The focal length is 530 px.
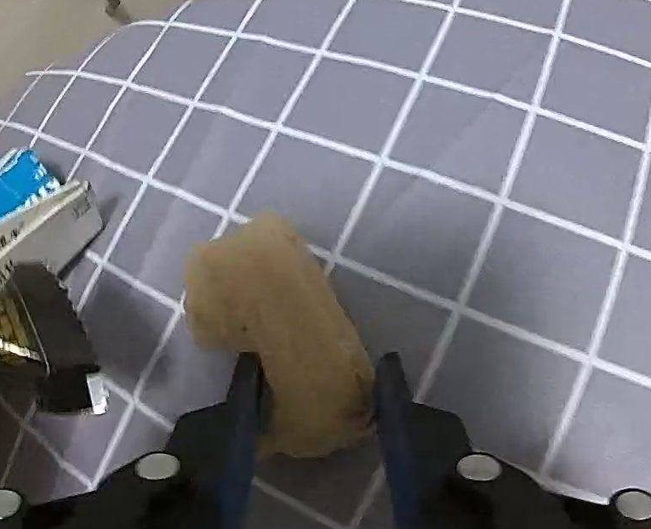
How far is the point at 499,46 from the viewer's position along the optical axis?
15.7 centimetres

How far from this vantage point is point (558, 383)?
123mm

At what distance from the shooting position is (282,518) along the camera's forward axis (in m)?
0.131

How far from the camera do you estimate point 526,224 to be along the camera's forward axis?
13.8 cm

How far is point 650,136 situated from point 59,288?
169 millimetres

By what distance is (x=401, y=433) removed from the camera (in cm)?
9.1

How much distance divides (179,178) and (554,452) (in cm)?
14.4

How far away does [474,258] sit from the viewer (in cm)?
13.9

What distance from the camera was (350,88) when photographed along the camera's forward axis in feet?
0.548

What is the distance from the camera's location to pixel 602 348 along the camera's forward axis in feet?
0.401

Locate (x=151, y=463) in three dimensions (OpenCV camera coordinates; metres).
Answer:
(-0.029, 0.033, 0.079)

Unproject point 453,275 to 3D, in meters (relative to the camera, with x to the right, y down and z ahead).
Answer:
(0.035, 0.003, 0.139)

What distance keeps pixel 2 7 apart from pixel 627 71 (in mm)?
500

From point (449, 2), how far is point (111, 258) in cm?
15.1

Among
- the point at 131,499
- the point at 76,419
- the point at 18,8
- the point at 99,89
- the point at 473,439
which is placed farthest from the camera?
the point at 18,8

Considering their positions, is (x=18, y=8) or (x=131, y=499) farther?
(x=18, y=8)

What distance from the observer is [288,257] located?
135 millimetres

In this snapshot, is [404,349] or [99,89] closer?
[404,349]

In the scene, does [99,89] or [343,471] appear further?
[99,89]

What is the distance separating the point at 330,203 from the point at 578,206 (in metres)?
0.073

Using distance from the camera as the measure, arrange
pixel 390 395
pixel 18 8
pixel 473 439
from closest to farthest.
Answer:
pixel 390 395, pixel 473 439, pixel 18 8

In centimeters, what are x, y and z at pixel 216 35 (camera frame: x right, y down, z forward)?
(-4.3, -9.1, 19.2)

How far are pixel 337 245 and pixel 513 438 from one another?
0.073 metres
